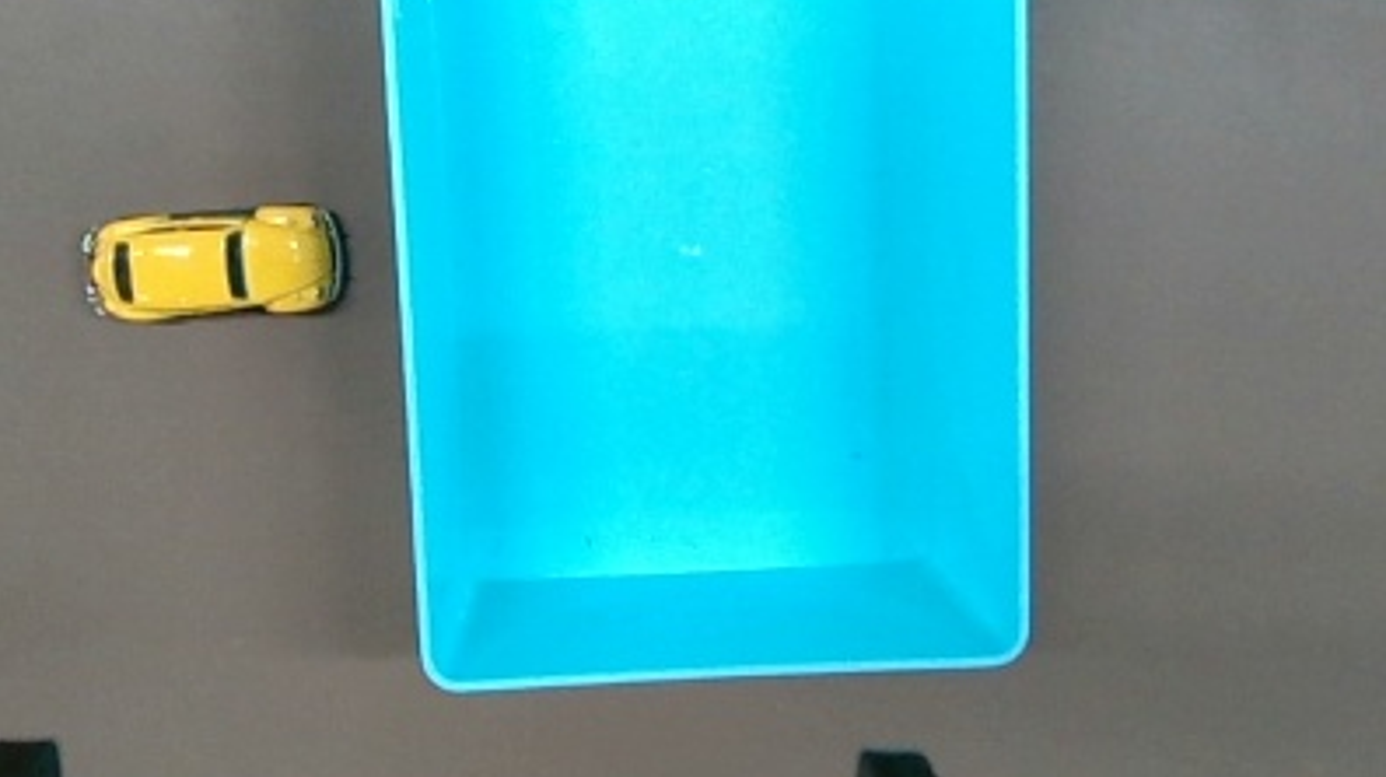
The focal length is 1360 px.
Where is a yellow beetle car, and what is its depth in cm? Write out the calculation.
Pixel: (159, 267)
Opposite edges: (86, 270), (345, 255)
Size in the image = √((345 - 86)² + (270 - 255)²) = 259 px
Physical size ≈ 11.4 cm
Distance = focal length · physical size / size in the image = 1360 · 11.4 / 259 = 59.9 cm
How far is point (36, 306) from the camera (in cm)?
62.2
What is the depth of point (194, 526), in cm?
63.5
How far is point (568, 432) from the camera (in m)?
0.622
